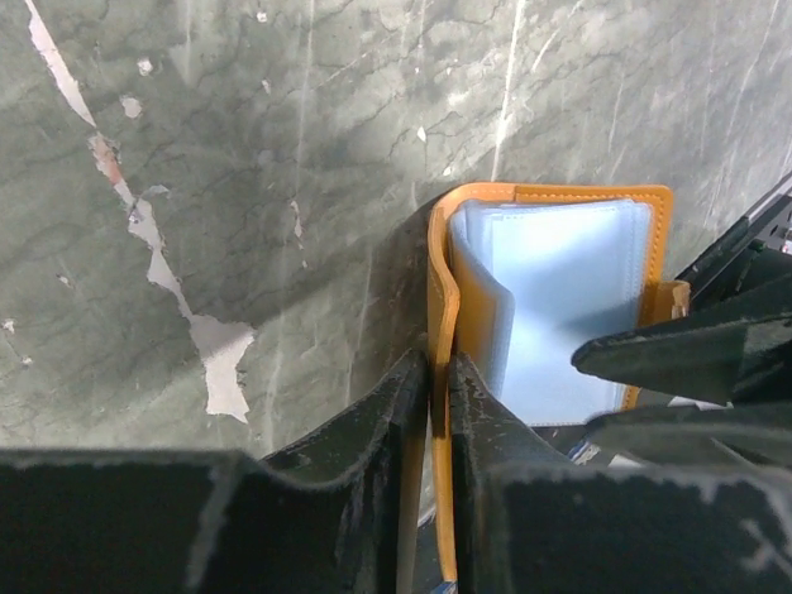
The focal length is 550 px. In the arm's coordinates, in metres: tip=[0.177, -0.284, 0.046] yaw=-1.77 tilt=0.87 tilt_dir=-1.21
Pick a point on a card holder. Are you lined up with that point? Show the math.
Card holder: pixel (585, 220)
Spot straight below the gripper: (348, 306)
Offset right in the image ≈ 0.068 m
Offset up in the image ≈ 0.023 m
Image right, in the arm's axes = (cos(yaw), sin(yaw)) = (cos(-1.77), sin(-1.77)) = (-0.198, -0.980)
Image up, in the arm's axes = (-sin(yaw), cos(yaw)) = (0.980, -0.198)
Move = offset right * image right + offset up * image up = 0.068 * (-0.198, -0.980) + 0.023 * (0.980, -0.198) = (0.009, -0.071) m
New position = tip + move = (0.177, -0.284) + (0.009, -0.071) = (0.186, -0.355) m
Length of the move = sqrt(0.009^2 + (-0.071)^2) = 0.072 m
Lined up (within 0.02 m)? 0.072 >= 0.02, so no
